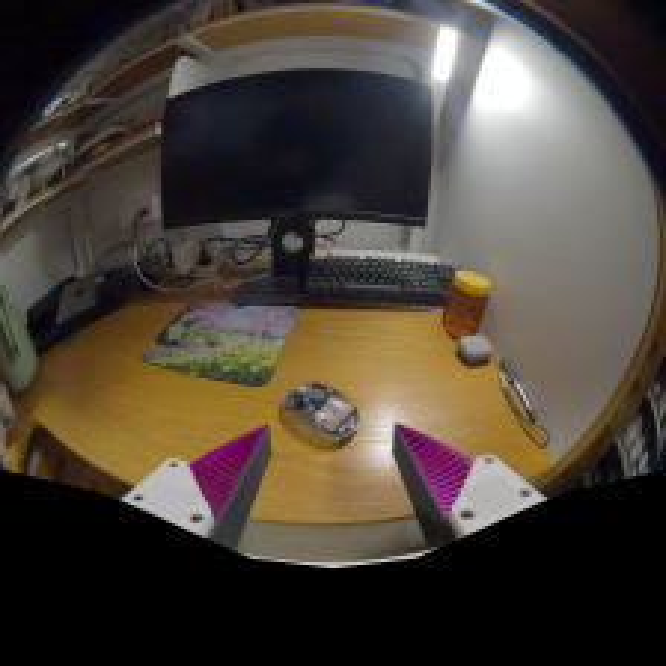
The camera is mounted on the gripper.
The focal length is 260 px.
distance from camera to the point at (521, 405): 325 millimeters
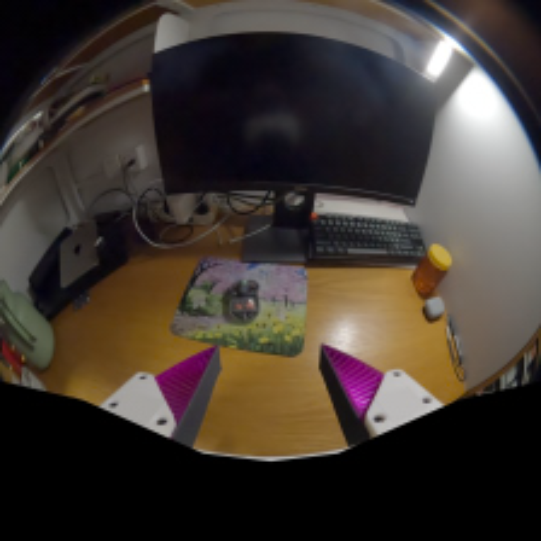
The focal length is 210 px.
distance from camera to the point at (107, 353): 322 millimeters
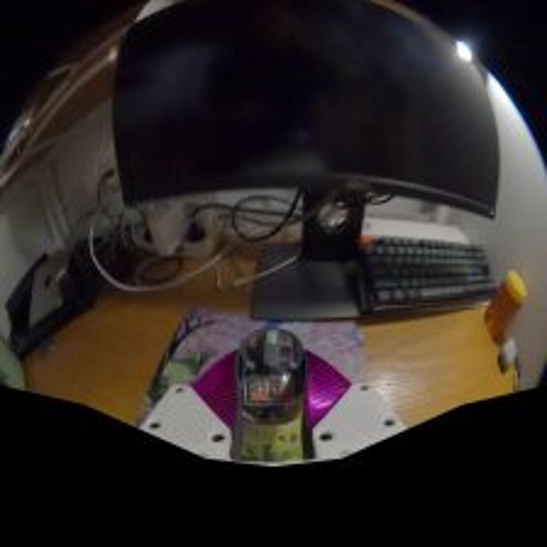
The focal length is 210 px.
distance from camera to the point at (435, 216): 423 millimeters
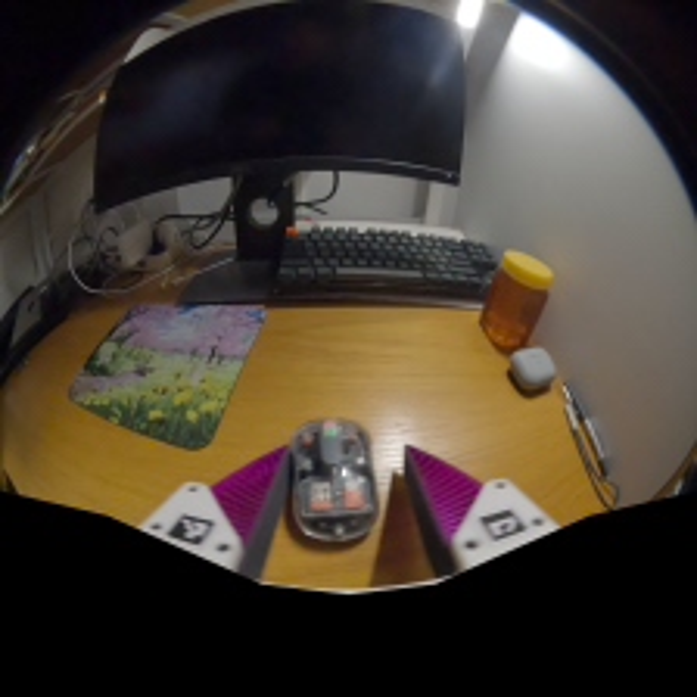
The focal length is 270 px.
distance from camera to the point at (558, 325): 284 millimeters
